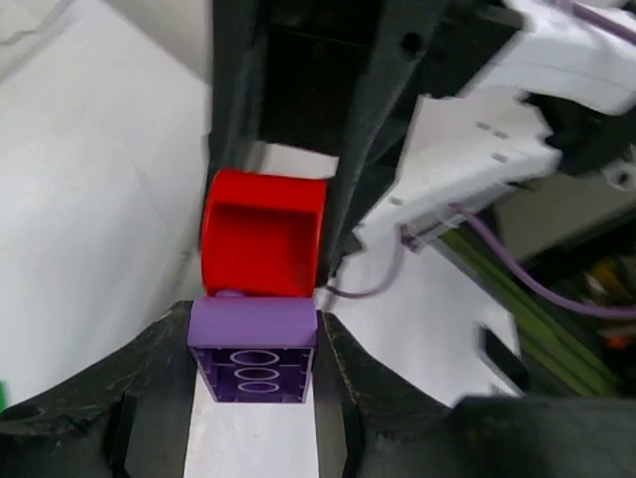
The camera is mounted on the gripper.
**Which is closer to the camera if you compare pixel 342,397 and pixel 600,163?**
Pixel 342,397.

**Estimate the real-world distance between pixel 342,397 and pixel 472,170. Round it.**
Approx. 45 centimetres.

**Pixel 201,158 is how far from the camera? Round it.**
Approx. 66 centimetres.

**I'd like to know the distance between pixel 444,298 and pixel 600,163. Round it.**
Approx. 46 centimetres.

